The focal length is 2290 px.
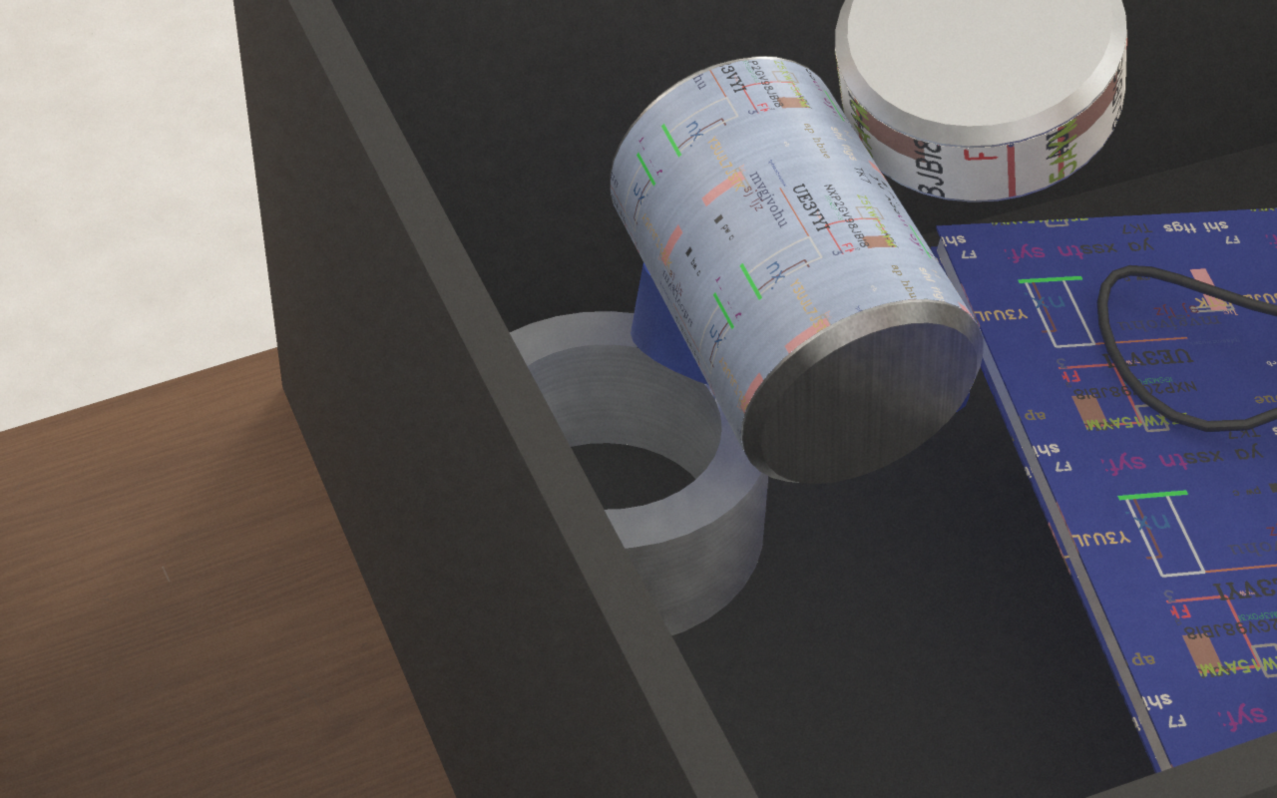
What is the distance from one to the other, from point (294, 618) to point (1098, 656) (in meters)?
0.264

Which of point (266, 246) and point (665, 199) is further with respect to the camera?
point (266, 246)

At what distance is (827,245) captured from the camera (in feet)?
2.051

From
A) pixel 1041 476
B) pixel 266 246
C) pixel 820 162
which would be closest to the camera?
pixel 820 162

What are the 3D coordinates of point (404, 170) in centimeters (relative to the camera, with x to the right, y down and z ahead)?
(-5.9, -5.7, 57.5)

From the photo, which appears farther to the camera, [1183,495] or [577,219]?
[577,219]

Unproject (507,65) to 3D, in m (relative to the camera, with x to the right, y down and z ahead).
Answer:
(-0.043, -0.110, 0.758)

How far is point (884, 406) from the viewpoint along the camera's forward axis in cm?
64.1

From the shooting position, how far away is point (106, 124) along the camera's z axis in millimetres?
2346

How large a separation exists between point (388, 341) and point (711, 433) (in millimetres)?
182

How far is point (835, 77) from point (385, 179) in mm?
288

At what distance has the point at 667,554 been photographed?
0.719 metres

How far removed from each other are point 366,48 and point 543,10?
0.197 ft

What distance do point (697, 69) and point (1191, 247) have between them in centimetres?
17.8

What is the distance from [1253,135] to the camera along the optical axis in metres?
0.932

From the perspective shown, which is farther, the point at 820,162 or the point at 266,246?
the point at 266,246

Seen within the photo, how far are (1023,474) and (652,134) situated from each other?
0.707 ft

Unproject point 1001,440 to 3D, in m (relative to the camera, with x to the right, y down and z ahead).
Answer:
(0.129, 0.015, 0.815)

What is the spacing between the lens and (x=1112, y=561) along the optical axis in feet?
2.182

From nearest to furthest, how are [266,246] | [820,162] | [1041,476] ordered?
1. [820,162]
2. [1041,476]
3. [266,246]

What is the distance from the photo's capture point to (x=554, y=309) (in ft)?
2.768

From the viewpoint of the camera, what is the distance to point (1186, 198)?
35.96 inches

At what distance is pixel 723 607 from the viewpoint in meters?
0.758
